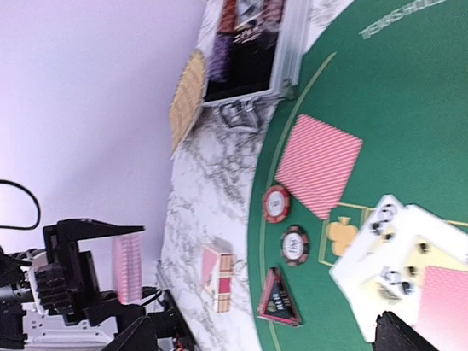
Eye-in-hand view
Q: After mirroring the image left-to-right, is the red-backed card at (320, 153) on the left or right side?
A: Left
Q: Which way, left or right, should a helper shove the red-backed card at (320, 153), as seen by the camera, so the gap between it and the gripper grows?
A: Right
